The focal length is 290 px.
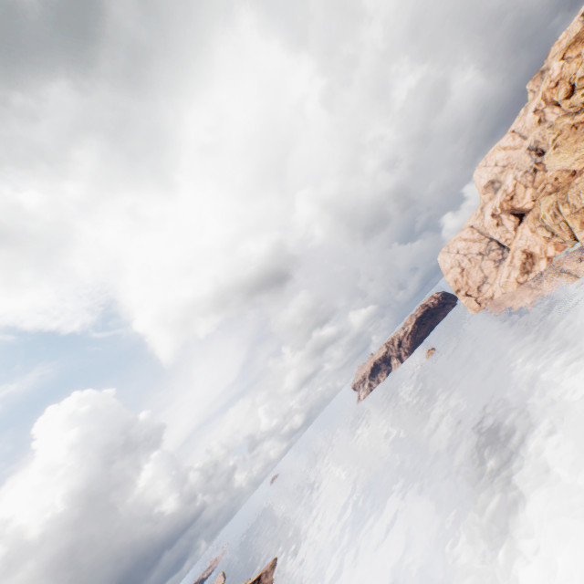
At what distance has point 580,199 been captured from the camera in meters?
79.2

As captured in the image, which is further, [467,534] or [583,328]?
[583,328]

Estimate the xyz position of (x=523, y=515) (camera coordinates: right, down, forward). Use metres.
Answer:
(28.69, 27.67, 36.22)

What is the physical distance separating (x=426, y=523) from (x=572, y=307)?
53411 millimetres

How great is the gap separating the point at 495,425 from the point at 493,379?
17.3 metres

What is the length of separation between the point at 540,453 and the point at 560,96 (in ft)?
265

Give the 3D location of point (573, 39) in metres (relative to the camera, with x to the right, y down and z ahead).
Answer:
(65.01, -58.27, 67.44)

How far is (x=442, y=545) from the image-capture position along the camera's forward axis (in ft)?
144

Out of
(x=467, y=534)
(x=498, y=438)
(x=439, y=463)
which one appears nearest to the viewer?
(x=467, y=534)

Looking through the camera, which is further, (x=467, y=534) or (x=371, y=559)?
(x=371, y=559)

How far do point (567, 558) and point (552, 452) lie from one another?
46.7ft

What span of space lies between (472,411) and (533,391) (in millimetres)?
16145

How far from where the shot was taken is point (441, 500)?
51781 millimetres

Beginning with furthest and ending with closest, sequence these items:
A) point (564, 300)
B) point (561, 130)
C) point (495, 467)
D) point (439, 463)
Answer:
point (561, 130) → point (564, 300) → point (439, 463) → point (495, 467)

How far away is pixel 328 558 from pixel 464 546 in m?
46.3

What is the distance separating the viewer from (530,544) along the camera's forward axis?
32781mm

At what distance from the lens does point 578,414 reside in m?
40.5

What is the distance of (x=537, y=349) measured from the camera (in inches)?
2426

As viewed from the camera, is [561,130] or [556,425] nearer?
[556,425]

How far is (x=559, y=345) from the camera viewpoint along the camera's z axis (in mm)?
56250

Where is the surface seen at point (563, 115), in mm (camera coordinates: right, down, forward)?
(69727, -45352, 75000)

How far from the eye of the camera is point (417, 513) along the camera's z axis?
5488 centimetres

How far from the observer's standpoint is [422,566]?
1731 inches
